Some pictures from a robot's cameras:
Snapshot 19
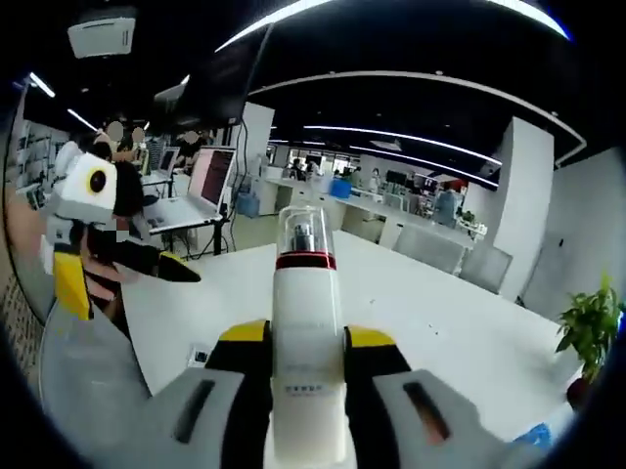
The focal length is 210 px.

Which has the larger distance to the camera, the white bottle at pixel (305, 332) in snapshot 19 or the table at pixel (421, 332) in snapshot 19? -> table
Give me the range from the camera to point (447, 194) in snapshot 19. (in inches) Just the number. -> 133.7
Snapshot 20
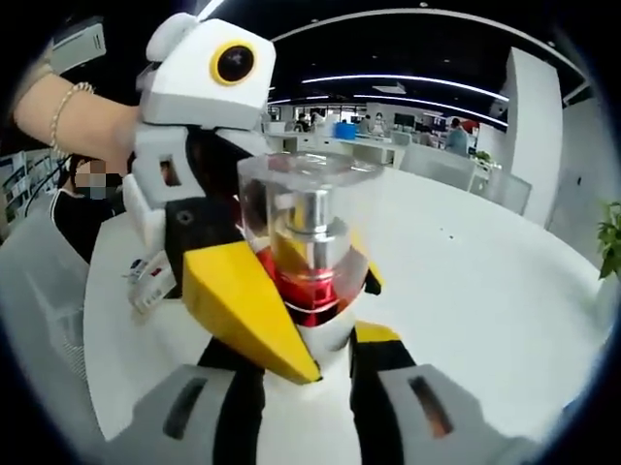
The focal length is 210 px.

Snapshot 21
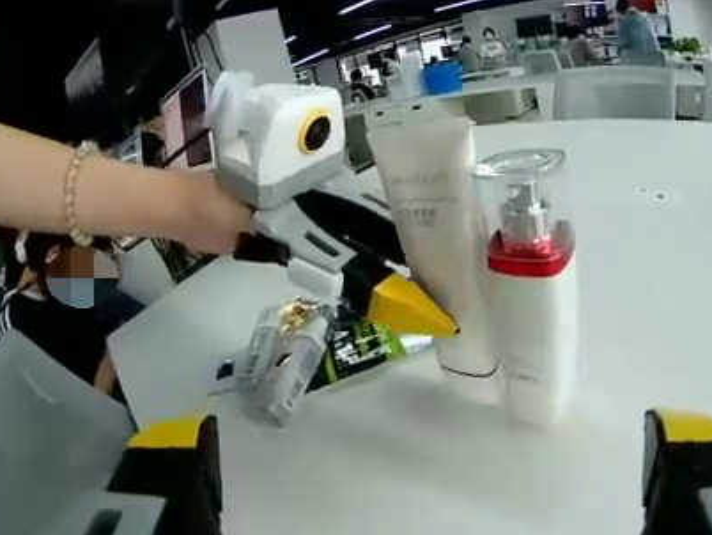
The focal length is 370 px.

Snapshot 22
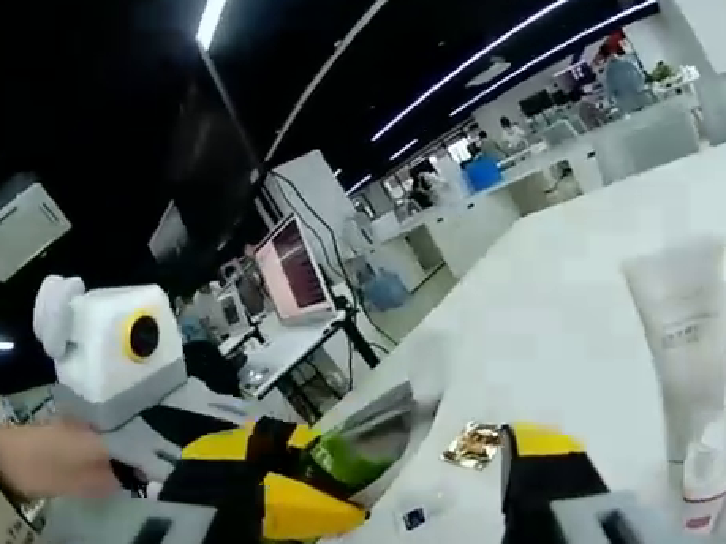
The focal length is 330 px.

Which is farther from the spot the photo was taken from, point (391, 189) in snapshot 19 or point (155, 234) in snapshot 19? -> point (391, 189) in snapshot 19
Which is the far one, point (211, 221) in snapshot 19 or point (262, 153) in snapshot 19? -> point (262, 153) in snapshot 19
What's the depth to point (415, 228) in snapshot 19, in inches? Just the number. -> 47.1
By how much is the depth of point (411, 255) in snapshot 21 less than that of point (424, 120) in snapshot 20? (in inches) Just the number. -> 137.6
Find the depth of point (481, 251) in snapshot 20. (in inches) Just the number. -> 11.7
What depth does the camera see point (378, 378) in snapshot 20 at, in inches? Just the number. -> 2.2
